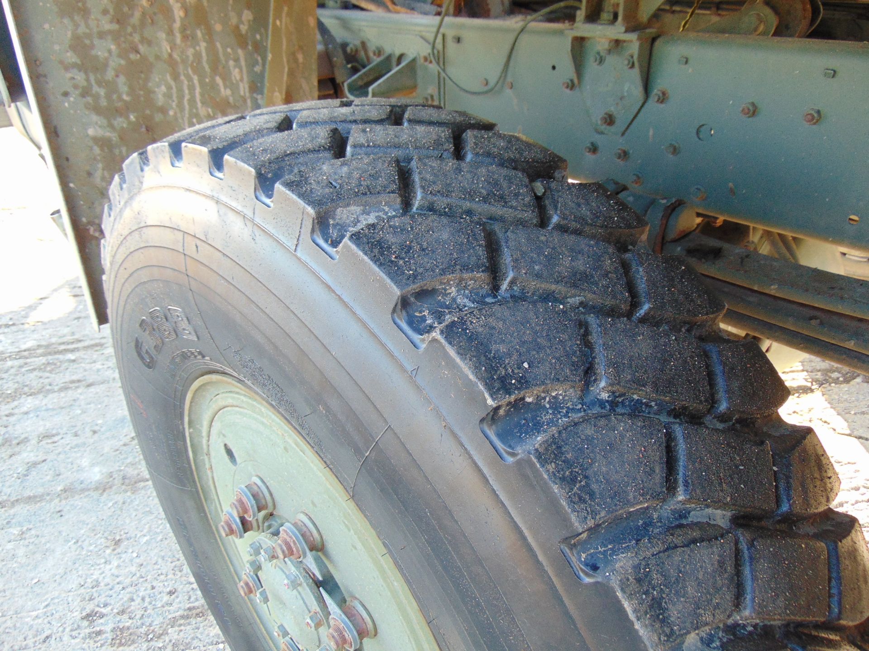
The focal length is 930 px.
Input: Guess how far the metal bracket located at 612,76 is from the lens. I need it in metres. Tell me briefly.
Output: The depth is 1.45 meters.
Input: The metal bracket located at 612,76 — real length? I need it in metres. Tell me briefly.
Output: Around 0.16 meters, longest side.
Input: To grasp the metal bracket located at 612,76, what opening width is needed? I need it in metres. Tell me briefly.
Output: I'd put it at 0.11 meters.
